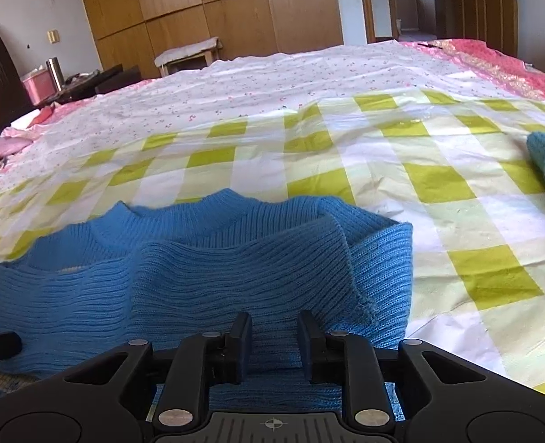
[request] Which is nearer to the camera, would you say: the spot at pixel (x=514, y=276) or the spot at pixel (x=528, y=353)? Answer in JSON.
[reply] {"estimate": "spot at pixel (x=528, y=353)"}
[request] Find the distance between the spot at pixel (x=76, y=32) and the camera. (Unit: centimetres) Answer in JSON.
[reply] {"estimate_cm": 172.0}
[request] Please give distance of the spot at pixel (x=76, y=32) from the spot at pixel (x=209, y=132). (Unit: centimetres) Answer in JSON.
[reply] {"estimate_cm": 209.9}
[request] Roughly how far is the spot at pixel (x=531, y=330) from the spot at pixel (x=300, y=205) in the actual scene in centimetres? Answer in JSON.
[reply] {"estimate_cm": 18.8}
